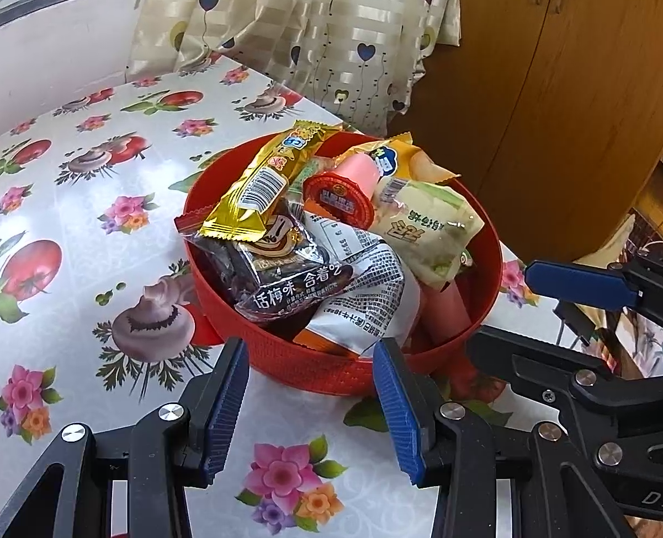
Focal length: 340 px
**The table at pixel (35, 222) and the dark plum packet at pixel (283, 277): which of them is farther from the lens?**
the table

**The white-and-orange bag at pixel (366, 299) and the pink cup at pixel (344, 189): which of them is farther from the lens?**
the pink cup

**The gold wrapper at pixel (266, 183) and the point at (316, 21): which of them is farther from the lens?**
the point at (316, 21)

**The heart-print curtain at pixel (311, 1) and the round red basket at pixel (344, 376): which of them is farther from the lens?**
the heart-print curtain

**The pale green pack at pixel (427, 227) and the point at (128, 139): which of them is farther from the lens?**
the point at (128, 139)

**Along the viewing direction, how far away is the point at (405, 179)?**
21.9 centimetres

